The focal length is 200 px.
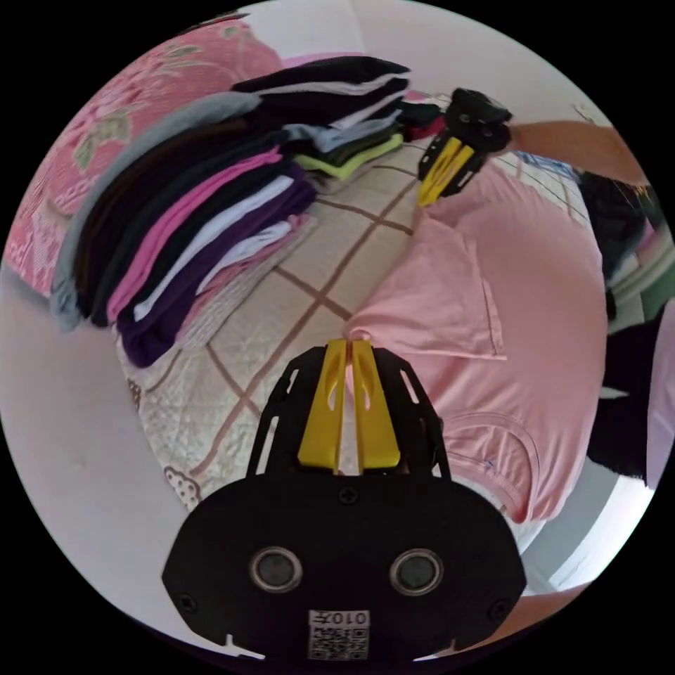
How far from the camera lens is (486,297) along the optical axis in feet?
0.827

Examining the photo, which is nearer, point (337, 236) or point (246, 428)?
point (246, 428)

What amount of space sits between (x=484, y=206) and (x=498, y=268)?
172mm

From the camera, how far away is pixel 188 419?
0.943 feet

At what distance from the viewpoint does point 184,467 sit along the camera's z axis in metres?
0.237

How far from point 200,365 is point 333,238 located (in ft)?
1.136

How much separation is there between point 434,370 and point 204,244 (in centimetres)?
34.3

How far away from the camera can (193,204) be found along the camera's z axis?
0.495 ft

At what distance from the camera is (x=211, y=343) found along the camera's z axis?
0.324 meters

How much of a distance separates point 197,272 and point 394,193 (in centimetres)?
40.4

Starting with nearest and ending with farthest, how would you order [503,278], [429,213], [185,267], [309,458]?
[309,458] < [185,267] < [503,278] < [429,213]

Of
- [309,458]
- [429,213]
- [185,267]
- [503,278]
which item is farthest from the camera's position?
[429,213]

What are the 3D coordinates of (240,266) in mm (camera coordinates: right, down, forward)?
(-159, -124, 281)

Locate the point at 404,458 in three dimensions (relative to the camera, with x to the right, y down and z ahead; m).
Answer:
(0.023, 0.040, 0.060)

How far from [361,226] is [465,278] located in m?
0.208

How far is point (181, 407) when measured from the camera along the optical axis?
0.976ft

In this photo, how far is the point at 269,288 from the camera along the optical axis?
32.8cm

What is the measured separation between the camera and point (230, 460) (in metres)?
0.258

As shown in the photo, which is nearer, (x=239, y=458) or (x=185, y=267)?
(x=185, y=267)

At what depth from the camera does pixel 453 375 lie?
9.31 inches

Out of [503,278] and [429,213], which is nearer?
[503,278]

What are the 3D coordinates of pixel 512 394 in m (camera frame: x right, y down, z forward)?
(0.252, 0.073, 0.214)

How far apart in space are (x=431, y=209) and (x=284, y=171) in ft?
0.912
